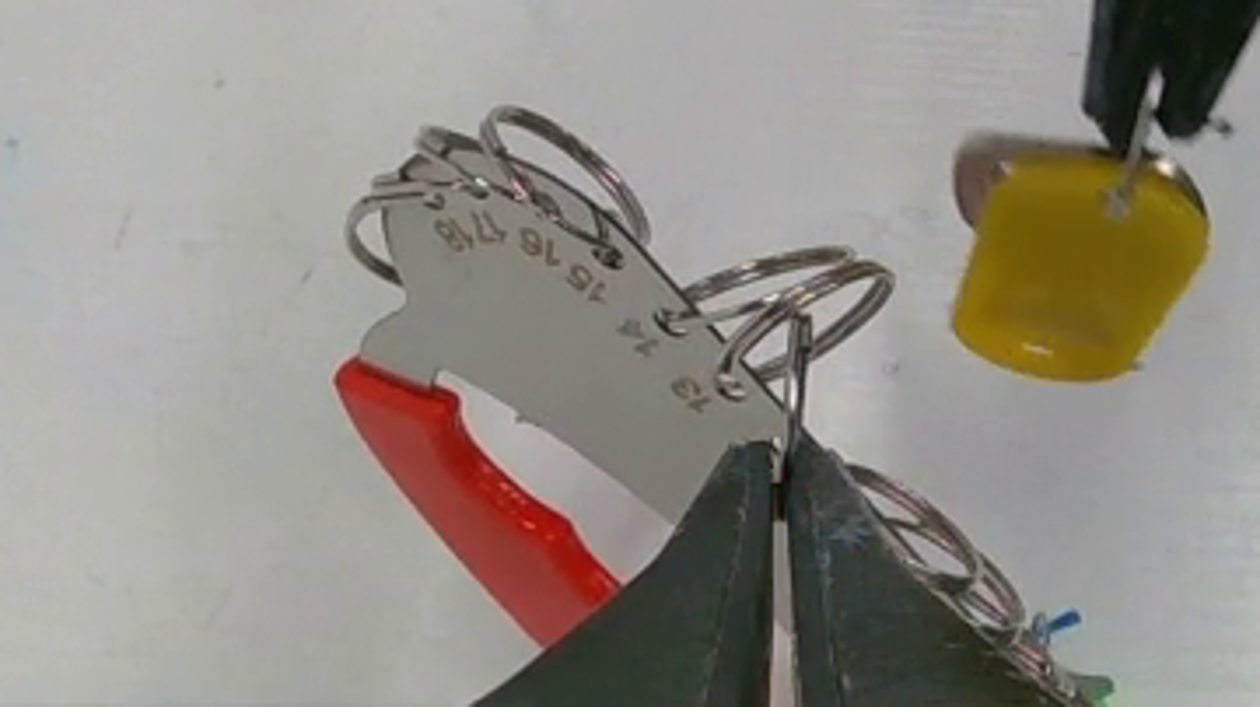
**Edge to edge, how wide is the yellow-capped key at (1076,267), in inches? Return JSON.**
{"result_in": 0.9}

**The yellow-capped key at (1076,267) is how far from the camera, in inches? Return JSON.**
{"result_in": 5.5}

